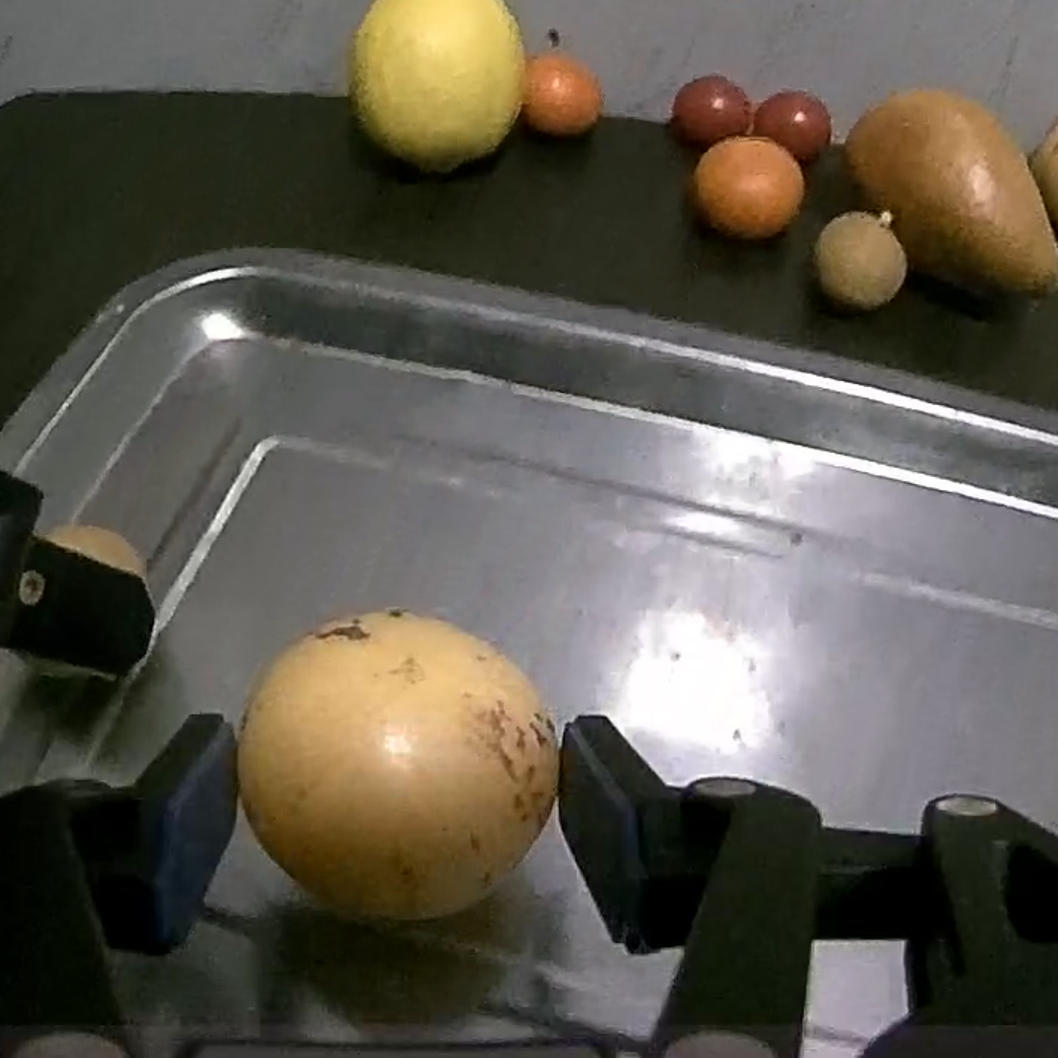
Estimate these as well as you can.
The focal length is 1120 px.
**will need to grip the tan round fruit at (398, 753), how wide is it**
4 cm.

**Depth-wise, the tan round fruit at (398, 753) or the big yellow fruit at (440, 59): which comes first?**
The tan round fruit.

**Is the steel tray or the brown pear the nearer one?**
The steel tray.

